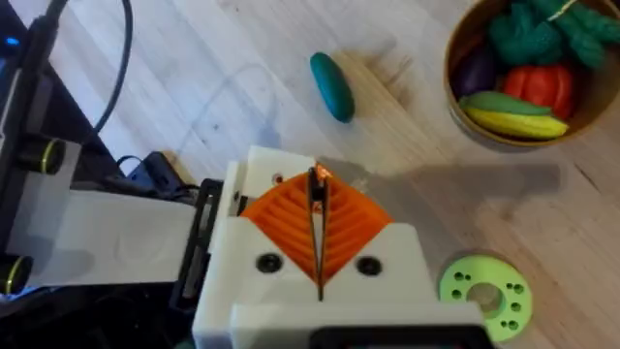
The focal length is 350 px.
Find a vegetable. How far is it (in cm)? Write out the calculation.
Position in the image: (332, 86)
Opposite edges: (318, 51), (347, 121)
Size in the image = sqrt((347 - 318)**2 + (121 - 51)**2) = 76 px
Actual size ~ 9.0 cm
Depth = focal length * actual size / size in the image = 350 * 9.0 / 76 = 41.4 cm
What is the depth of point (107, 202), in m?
0.218
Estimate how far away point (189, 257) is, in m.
0.258
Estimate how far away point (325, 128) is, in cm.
43.7
